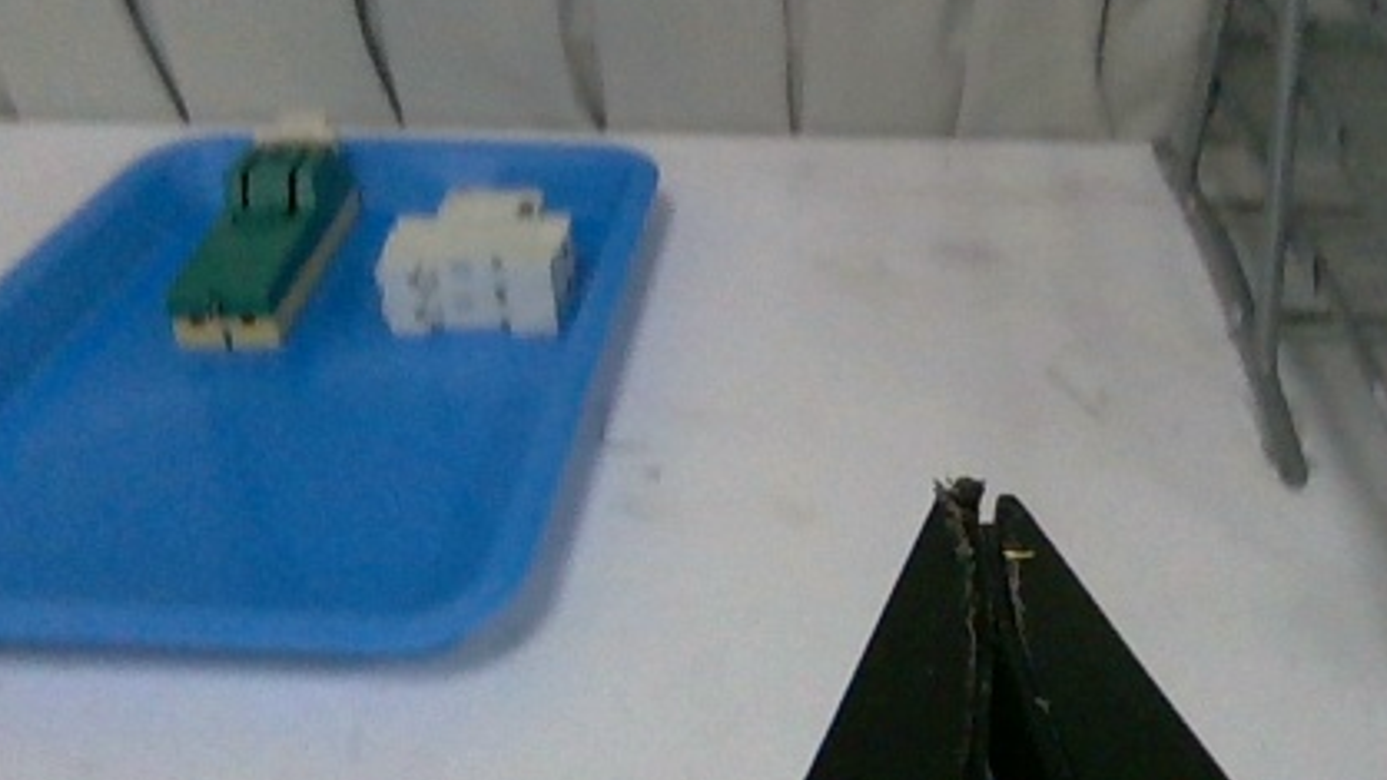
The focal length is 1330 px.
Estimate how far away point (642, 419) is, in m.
0.539
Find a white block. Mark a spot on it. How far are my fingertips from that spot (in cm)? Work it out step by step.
Where the fingertips would meet: at (954, 491), depth ≈ 10.2 cm
White block: at (476, 270), depth ≈ 57.2 cm
Ahead = object depth − fingertip depth = 57.2 − 10.2 = 47.0 cm
Right of the fingertips ≈ -16.5 cm
Down from the fingertips ≈ 0.4 cm
Straight-line distance = √(ahead² + right² + down²) = √(47.0² + (-16.5)² + 0.4²) = 49.8 cm
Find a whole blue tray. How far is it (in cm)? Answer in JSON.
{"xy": [77, 492], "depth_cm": 50.2}
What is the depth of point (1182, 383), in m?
0.562
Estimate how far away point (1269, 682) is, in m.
0.425
